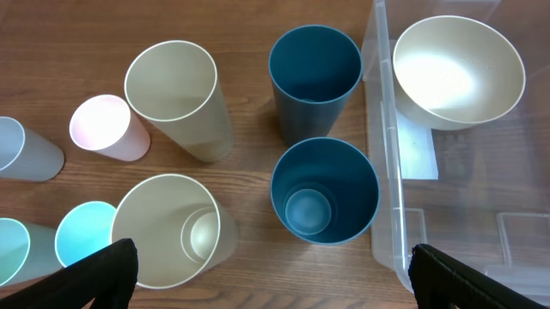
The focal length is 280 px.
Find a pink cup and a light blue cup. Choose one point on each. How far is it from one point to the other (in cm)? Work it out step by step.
Pink cup: pixel (107, 131), depth ≈ 36.6 cm
Light blue cup: pixel (82, 235), depth ≈ 33.6 cm
Difference across the image ≈ 13.0 cm
Depth difference = 36.6 − 33.6 = 3.0 cm
Total distance = √(difference across the image² + depth difference²) = √(13.0² + 3.0²) = 13.3 cm
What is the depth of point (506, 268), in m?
0.357
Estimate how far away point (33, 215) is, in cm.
39.7
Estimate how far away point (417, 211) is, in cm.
38.2
